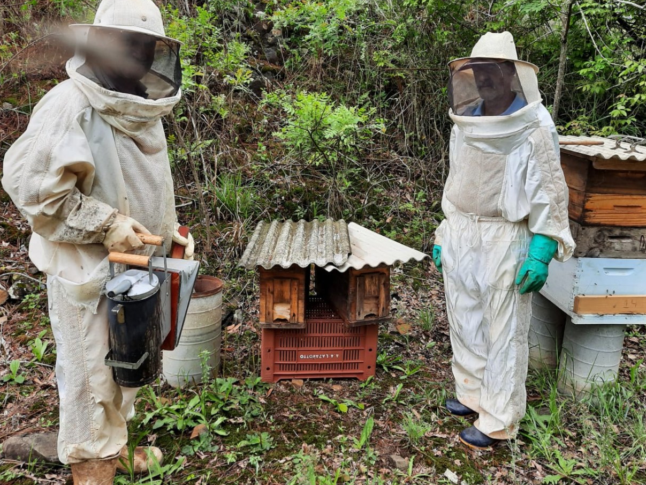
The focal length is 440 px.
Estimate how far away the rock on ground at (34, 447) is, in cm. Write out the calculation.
Edge pixels: (2, 447), (56, 447)
Actual size ≈ 29.2 cm
Apparent size = 56 − 2 = 54 px
Depth = focal length × actual size ÷ apparent size = 440 × 29.2 ÷ 54 = 237.9 cm
